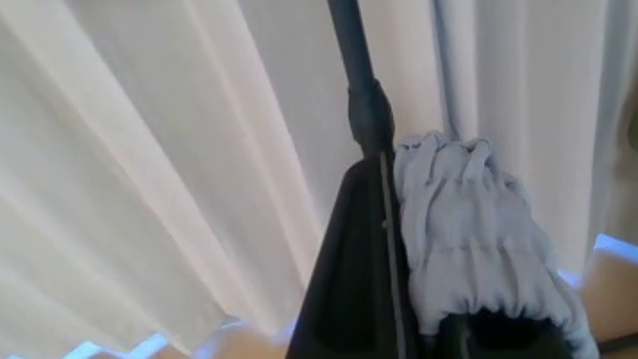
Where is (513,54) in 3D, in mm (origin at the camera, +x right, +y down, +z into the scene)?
(231, -149, 675)

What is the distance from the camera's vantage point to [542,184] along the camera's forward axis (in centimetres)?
88.0

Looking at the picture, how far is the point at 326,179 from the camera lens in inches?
31.21

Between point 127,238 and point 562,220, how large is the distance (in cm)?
70.5

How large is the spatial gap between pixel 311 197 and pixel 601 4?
1.426 feet

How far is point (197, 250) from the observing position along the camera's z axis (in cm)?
99.7

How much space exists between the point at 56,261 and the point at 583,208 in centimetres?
85.1

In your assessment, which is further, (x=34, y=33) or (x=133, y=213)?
(x=133, y=213)

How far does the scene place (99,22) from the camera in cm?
61.3

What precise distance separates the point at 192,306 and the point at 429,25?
2.517ft

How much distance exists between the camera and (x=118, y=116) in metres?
0.724

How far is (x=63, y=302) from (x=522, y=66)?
89.0 cm

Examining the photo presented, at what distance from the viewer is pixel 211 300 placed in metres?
1.151

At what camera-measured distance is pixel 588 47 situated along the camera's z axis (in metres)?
0.648

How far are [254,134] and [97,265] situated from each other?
0.345 m

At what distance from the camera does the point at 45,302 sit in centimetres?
107.3

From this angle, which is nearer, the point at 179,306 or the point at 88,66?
the point at 88,66

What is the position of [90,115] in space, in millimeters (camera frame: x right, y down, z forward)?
(-284, -80, 740)

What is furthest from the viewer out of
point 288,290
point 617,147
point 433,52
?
point 288,290

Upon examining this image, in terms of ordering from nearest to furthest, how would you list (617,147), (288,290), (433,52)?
(433,52) < (617,147) < (288,290)

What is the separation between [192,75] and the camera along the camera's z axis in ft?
2.330

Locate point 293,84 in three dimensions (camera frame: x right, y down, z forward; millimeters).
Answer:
(-28, -109, 673)
